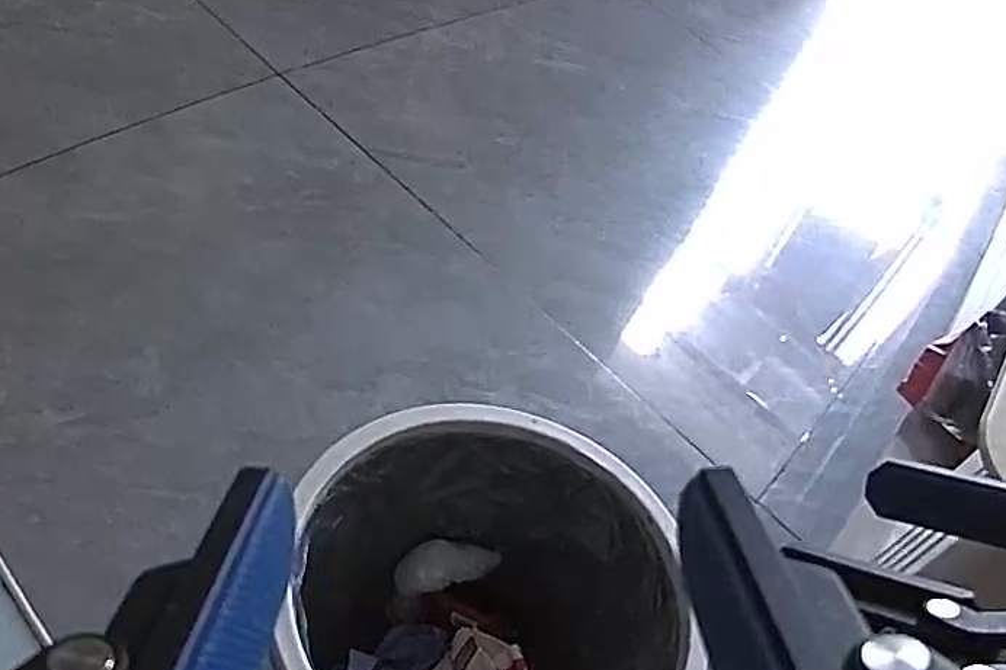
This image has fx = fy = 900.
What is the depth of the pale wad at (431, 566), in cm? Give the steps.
Physical size ≈ 6.8 cm
Endpoints: (393, 580), (487, 548)
Size in the image = sqrt((487 - 393)^2 + (580 - 548)^2) = 99 px
Distance = focal length * physical size / size in the image = 900 * 6.8 / 99 = 61.8 cm
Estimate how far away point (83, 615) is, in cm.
59.7
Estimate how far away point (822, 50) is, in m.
1.727
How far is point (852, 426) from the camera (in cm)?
98.6
